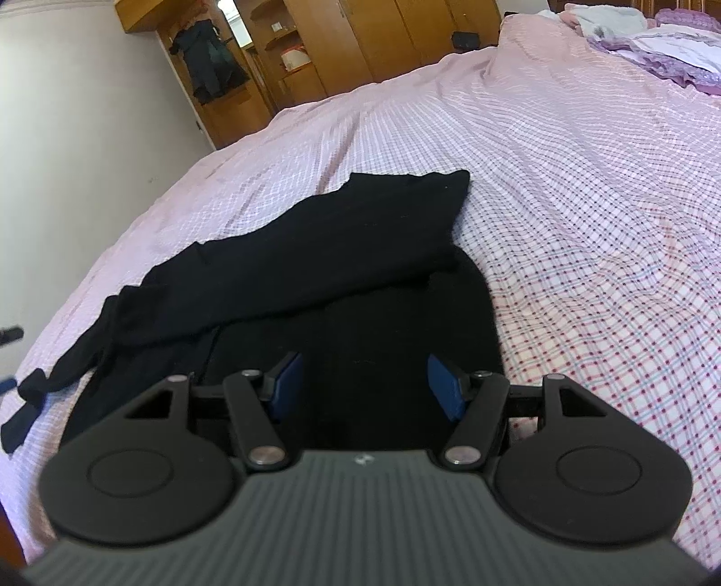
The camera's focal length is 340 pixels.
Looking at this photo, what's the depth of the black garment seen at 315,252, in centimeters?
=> Its depth is about 28.3 cm.
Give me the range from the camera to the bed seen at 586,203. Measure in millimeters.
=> 206 mm or so.
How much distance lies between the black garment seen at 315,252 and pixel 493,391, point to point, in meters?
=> ~0.223 m
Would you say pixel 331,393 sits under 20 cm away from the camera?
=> yes
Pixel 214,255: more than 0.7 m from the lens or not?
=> no
